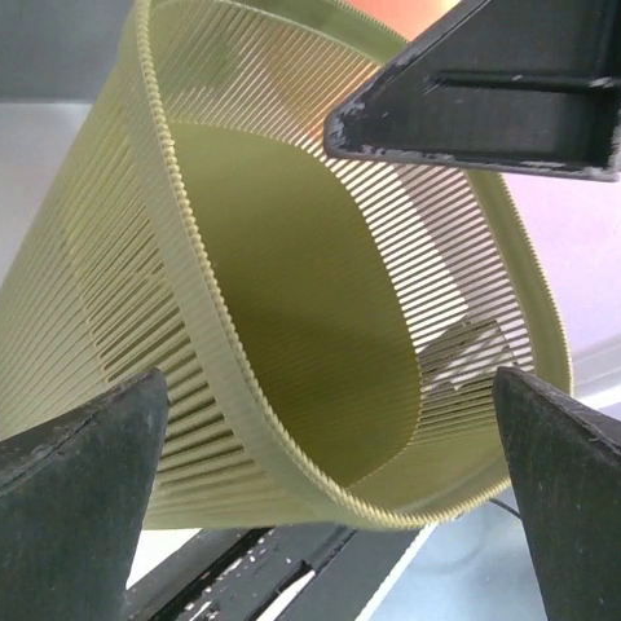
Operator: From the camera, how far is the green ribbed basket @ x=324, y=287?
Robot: 37.5 centimeters
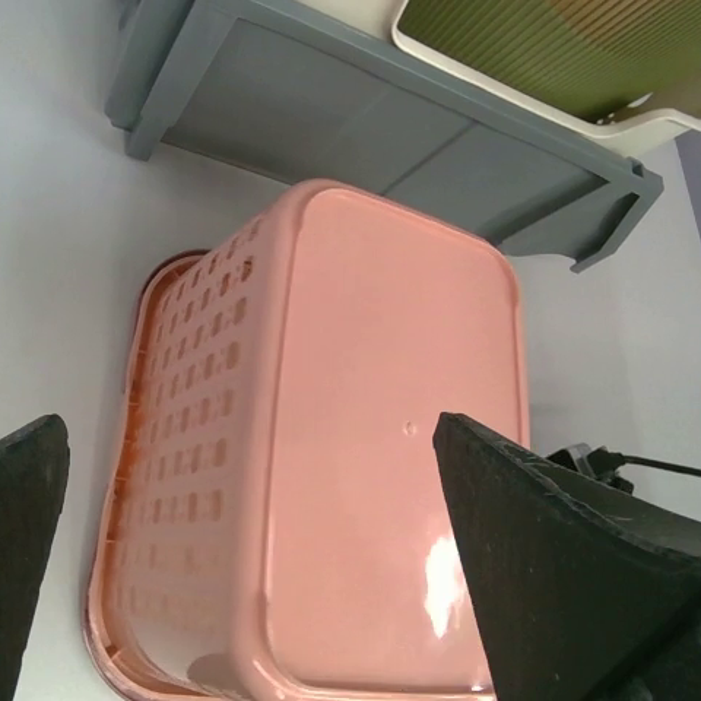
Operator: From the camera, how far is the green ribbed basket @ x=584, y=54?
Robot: 38.3 centimeters
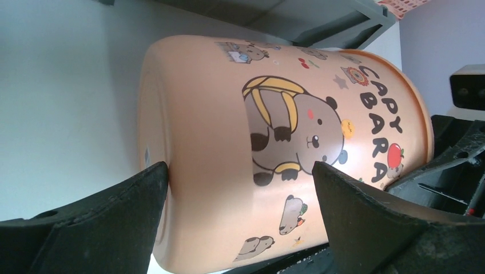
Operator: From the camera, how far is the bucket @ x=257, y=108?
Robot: 16.2 centimeters
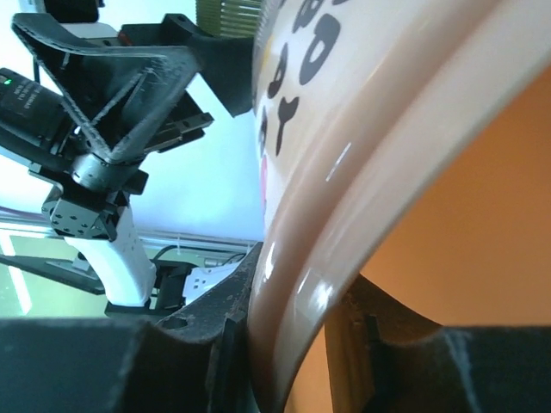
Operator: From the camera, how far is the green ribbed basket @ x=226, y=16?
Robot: 32.6 centimeters
